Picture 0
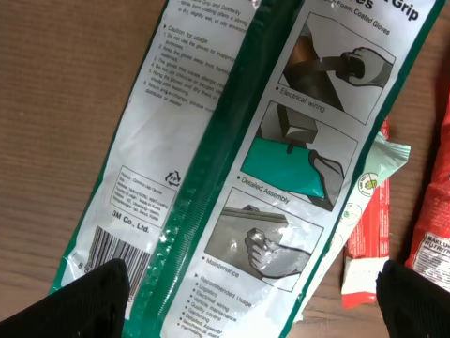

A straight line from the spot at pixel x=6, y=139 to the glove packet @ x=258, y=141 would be 148 millimeters long.
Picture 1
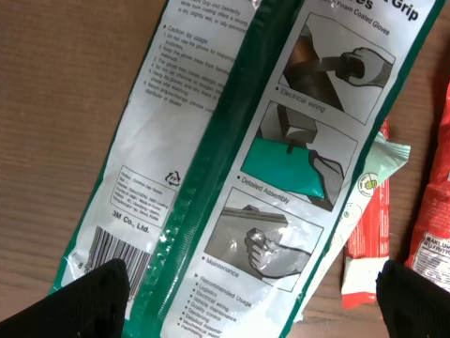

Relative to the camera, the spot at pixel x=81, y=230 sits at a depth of 185 millimeters.
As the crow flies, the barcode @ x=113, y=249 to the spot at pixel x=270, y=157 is 97 millimeters.
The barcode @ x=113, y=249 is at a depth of 167 millimeters.
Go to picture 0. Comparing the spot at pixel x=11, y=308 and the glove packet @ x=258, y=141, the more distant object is the spot at pixel x=11, y=308.
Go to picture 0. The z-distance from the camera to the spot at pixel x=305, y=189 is 145 millimeters.
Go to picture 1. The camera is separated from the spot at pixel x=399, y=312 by 79 millimeters.
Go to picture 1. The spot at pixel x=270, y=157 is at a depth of 147 millimeters.
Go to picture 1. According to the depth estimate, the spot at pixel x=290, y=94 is 144 millimeters from the camera.
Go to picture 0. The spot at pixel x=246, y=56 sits 147 millimeters from the camera.
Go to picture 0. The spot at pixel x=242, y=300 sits 154 millimeters from the camera.
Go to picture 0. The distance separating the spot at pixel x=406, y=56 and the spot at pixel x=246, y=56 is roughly 80 millimeters.
